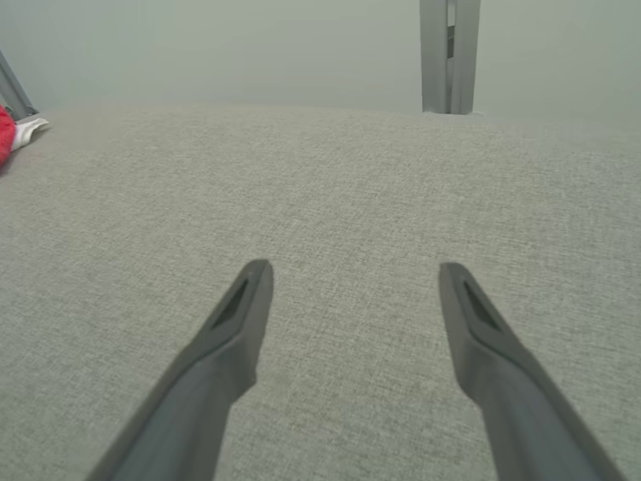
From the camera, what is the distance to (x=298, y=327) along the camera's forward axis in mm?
189

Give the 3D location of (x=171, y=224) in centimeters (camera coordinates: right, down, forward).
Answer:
(-9.3, -1.0, 26.9)

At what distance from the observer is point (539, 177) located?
24.6 cm

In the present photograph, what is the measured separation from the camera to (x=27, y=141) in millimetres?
439

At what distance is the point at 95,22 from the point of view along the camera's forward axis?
802mm

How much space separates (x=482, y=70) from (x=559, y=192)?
41.9cm

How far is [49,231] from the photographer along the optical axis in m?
0.292

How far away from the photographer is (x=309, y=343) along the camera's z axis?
0.597ft

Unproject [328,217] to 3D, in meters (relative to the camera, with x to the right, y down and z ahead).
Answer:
(0.005, -0.013, 0.244)

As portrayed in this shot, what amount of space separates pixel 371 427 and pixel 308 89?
2.131 ft

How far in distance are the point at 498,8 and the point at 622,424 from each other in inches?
21.33

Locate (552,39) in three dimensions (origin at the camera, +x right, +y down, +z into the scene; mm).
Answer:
(296, -256, 516)

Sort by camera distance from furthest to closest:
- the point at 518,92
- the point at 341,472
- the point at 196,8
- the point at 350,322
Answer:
the point at 196,8 > the point at 518,92 > the point at 350,322 > the point at 341,472

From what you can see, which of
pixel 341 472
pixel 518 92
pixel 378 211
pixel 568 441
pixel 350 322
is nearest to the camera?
pixel 568 441

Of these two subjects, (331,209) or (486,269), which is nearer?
(486,269)

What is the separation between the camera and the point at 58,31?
0.856m

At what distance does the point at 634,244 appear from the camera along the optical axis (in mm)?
192

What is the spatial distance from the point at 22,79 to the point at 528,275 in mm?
1200

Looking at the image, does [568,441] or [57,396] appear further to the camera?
[57,396]

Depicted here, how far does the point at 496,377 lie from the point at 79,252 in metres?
0.263

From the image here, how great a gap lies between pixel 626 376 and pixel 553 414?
4.45 inches

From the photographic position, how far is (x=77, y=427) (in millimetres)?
176
